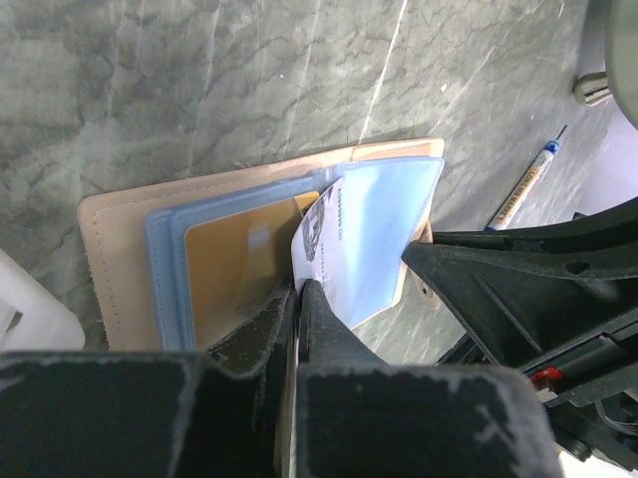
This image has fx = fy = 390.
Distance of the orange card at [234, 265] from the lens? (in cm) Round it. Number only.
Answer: 14
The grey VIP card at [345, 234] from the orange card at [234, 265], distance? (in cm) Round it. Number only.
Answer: 6
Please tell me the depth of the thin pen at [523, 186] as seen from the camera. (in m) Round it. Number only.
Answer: 0.31
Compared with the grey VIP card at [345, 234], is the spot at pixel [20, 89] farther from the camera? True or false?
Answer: False.
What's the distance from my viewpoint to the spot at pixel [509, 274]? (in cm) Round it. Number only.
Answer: 18
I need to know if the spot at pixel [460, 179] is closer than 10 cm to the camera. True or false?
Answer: False.
